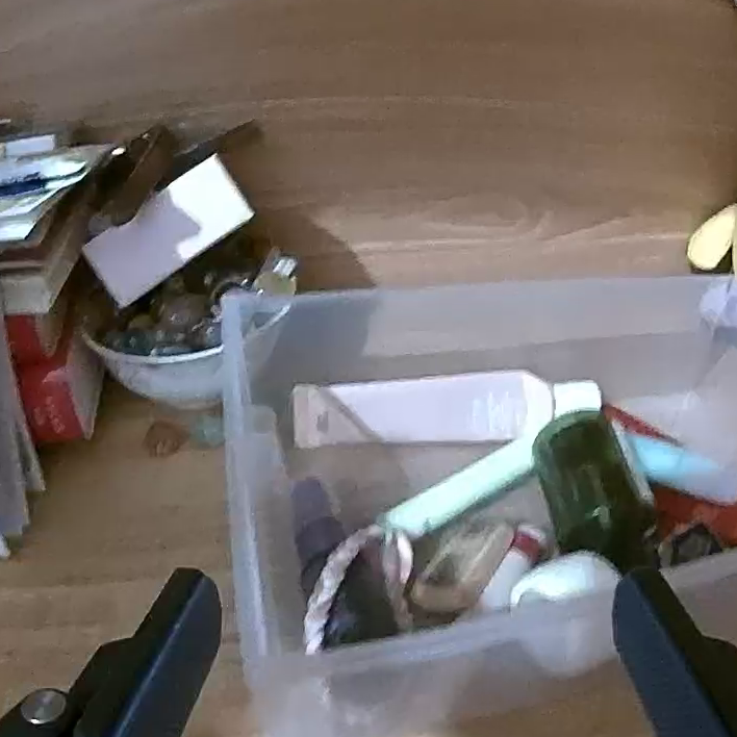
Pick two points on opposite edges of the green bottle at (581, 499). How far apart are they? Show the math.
True size ≈ 3.7 cm
Edge pixels: (548, 509), (642, 481)
Apparent size = √((642 − 548)² + (509 − 481)²) = 98 px
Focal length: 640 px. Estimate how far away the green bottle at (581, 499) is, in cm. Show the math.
Distance = focal length × true size ÷ apparent size = 640 × 3.7 ÷ 98 = 24.2 cm
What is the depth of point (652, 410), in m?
0.33
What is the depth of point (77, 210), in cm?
24.0
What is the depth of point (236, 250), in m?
0.31
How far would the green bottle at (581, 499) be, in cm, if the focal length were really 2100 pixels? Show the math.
Distance = focal length × true size ÷ apparent size = 2100 × 3.7 ÷ 98 = 79.3 cm
